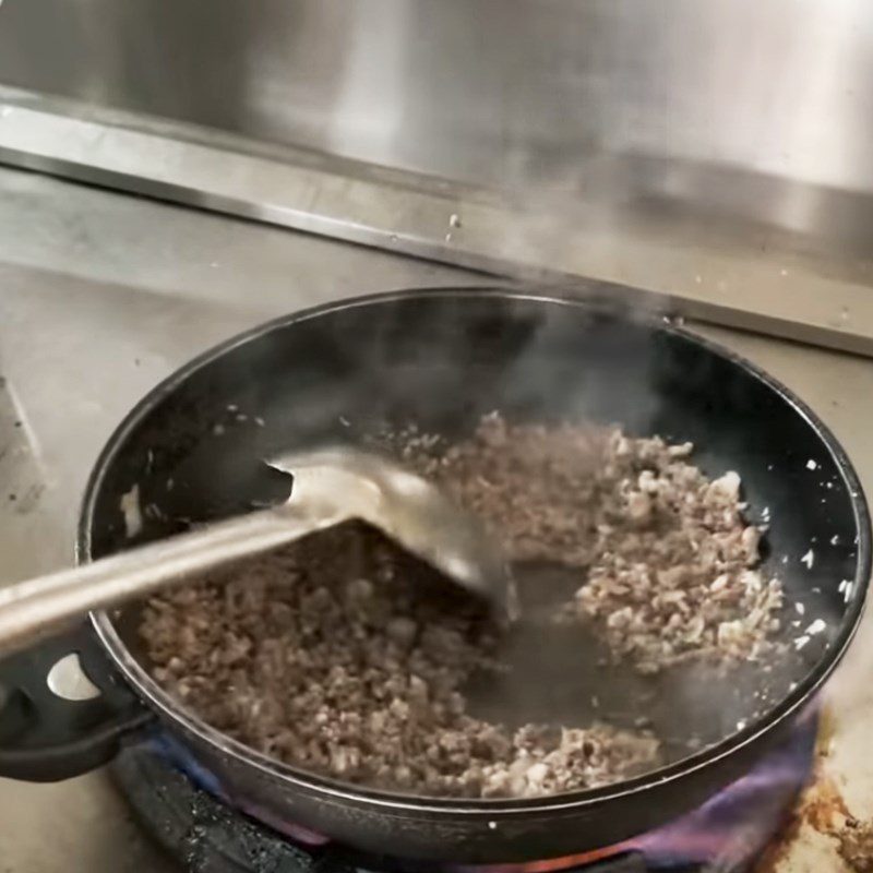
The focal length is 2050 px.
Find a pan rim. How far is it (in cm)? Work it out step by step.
Position in the image: (431, 802)
Opposite edges: (76, 557), (868, 584)
Apparent span = √((868 − 76)² + (584 − 557)²) = 792 px
Actual span ≈ 28.2 cm
Depth = focal length × actual span ÷ apparent span = 2050 × 28.2 ÷ 792 = 73.0 cm
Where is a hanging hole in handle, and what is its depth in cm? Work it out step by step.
Position in the image: (71, 680)
Opposite edges: (54, 664), (92, 700)
Apparent span = √((92 − 54)² + (700 − 664)²) = 52 px
Actual span ≈ 2.2 cm
Depth = focal length × actual span ÷ apparent span = 2050 × 2.2 ÷ 52 = 86.7 cm
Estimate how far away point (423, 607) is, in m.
0.878
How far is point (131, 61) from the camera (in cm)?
105.5
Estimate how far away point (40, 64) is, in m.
1.079
